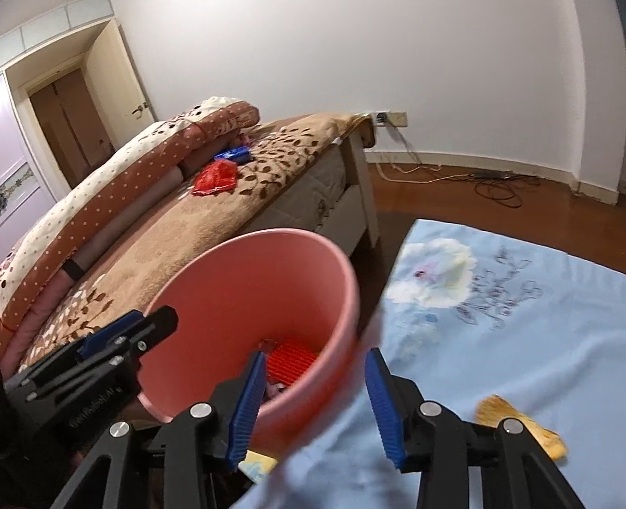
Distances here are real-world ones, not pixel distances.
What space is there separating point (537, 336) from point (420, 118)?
150.2 cm

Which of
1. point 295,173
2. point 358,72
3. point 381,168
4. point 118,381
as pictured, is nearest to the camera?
point 118,381

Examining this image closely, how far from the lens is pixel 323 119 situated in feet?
2.516

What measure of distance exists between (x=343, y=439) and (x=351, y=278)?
0.390 ft

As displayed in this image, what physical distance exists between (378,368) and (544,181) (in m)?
1.661

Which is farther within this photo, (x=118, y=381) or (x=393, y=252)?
(x=393, y=252)

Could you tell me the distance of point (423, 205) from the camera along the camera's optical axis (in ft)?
4.021

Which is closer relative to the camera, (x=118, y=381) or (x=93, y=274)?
(x=118, y=381)

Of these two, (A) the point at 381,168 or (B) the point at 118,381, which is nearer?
(B) the point at 118,381

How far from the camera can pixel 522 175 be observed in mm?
1211

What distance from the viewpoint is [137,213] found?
535 mm

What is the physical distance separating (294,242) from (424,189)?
1220 mm

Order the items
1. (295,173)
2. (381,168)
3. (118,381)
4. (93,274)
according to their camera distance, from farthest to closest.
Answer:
(381,168), (295,173), (93,274), (118,381)

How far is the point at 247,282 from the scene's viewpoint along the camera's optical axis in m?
0.341

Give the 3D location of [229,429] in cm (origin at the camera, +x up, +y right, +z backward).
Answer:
(-4.9, -2.4, -6.7)

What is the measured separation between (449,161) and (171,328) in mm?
1620

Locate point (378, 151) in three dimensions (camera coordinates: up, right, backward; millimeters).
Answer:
(625, 382, -1593)

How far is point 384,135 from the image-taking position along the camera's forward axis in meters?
1.525

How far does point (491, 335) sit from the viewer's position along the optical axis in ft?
0.598

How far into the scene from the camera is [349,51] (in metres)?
1.266

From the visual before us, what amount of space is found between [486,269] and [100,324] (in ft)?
1.558

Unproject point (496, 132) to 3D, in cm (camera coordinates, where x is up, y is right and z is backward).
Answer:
(67.5, 95.2, -117.5)

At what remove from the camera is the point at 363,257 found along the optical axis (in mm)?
1071
